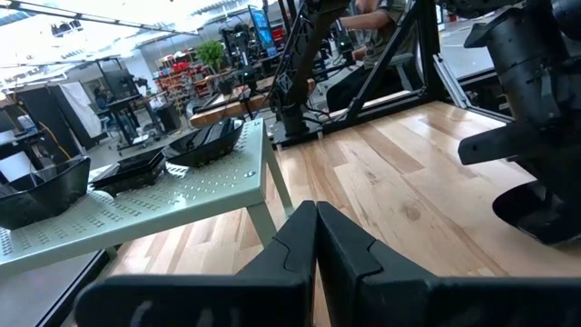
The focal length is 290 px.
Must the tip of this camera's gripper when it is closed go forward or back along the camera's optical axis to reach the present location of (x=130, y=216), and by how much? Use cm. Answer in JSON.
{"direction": "forward", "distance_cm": 12.3}

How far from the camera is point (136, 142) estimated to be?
11.958 ft

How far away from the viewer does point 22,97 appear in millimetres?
3104

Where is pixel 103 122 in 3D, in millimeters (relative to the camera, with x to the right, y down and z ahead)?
(-2341, -538, 3595)

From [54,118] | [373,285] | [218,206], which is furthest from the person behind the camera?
[54,118]

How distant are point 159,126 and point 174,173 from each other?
3808 mm

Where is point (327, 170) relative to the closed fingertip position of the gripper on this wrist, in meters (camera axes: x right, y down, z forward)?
(0.054, -0.011, 0.440)

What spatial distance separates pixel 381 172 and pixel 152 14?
4.131 meters

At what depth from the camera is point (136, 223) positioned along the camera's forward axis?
0.716 ft

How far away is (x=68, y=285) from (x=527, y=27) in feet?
2.116

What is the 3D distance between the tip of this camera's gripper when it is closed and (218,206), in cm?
12.9

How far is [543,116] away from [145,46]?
14.198ft

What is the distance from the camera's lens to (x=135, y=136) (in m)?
3.690

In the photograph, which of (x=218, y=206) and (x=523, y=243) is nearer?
(x=218, y=206)

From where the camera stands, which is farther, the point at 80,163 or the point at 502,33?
the point at 80,163

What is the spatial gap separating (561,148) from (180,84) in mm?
4033

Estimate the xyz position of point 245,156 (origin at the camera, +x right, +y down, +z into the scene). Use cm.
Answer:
(-4.6, -0.9, 28.5)

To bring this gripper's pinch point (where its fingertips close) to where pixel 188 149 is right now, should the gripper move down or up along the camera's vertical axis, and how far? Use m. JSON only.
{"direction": "up", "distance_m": 0.036}

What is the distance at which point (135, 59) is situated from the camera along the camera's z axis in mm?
3756

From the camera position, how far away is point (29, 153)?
3145mm

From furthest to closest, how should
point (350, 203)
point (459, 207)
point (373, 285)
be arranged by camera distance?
point (350, 203), point (459, 207), point (373, 285)

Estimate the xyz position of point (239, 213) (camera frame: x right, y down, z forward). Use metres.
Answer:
(-0.090, 0.081, 0.495)

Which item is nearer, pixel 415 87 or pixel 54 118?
pixel 415 87

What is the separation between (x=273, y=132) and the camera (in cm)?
79.5

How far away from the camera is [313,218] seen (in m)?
0.088

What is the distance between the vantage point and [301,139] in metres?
0.737

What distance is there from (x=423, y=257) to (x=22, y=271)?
0.351 metres
